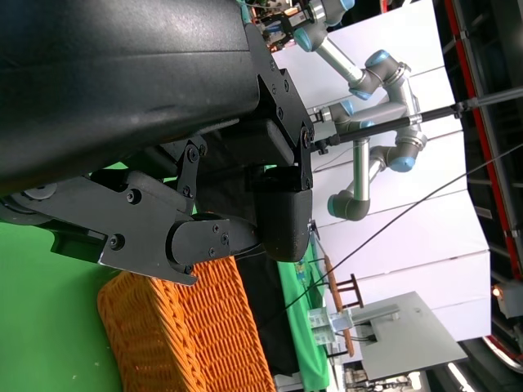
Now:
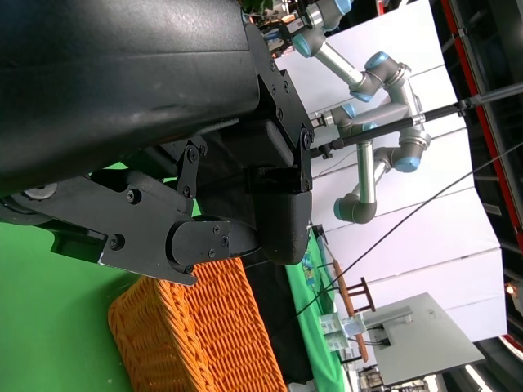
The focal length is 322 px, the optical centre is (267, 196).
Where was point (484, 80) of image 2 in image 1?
[482, 83]
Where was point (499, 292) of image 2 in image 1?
[485, 294]
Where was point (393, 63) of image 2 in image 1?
[393, 62]
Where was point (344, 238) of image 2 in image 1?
[336, 235]
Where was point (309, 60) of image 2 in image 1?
[310, 54]
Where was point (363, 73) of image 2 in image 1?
[363, 70]
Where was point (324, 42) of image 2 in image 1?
[326, 37]
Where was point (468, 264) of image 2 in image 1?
[457, 265]
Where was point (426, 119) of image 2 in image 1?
[423, 120]
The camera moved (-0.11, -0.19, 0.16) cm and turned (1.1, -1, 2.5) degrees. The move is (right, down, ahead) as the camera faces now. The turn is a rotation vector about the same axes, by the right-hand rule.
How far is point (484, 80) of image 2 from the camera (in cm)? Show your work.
In image 1: (482, 83)
Lens distortion: small
With the camera's turn undone = (482, 83) rotated by (-1.1, 1, -2.5) degrees = (484, 79)
Parallax in y = 79 − 80 = -1 px, too small to triangulate
Depth ≈ 366.7 cm
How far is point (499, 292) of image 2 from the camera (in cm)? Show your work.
In image 1: (485, 294)
Lens distortion: small
With the camera's turn undone = (485, 294) rotated by (-1.1, 1, -2.5) degrees = (499, 292)
Parallax in x = 499 − 499 = 0 px, too small to triangulate
Depth ≈ 194.8 cm
